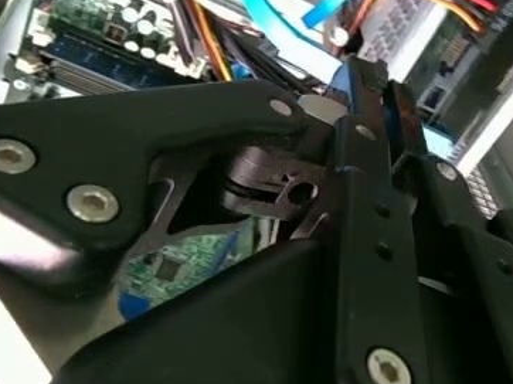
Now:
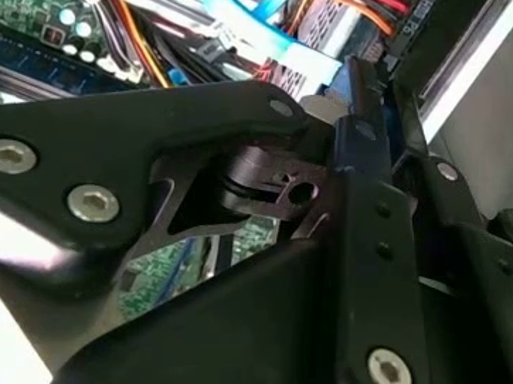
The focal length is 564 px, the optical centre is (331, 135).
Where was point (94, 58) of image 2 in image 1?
[154, 55]
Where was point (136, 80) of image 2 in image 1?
[196, 74]
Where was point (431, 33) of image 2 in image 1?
out of view
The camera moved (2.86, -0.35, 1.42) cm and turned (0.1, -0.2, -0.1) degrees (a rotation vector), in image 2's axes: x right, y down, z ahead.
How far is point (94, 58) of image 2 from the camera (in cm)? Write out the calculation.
Same point in image 1: (154, 55)
Lens distortion: small
With the camera's turn undone = (154, 55) rotated by (-0.1, 0.2, 0.1) degrees = (156, 56)
Disparity in x = 156 - 94 = 62 px
Pixels from centre = 156 - 331 = -175 px
Depth = (focal length × move right - pixels from centre × move ahead) / disparity = (564 × 2.86 - (-175) × 1.42) / 62 = (1613.04 - (-248.5)) / 62 = 1861.54 / 62 = 30.0 cm
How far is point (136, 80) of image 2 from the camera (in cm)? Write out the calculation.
Same point in image 1: (196, 74)
Lens distortion: small
With the camera's turn undone = (196, 74) rotated by (-0.1, 0.2, 0.1) degrees = (198, 75)
Disparity in x = 198 - 136 = 62 px
Pixels from centre = 198 - 331 = -133 px
Depth = (focal length × move right - pixels from centre × move ahead) / disparity = (564 × 2.86 - (-133) × 1.42) / 62 = (1613.04 - (-188.86)) / 62 = 1801.9 / 62 = 29.1 cm
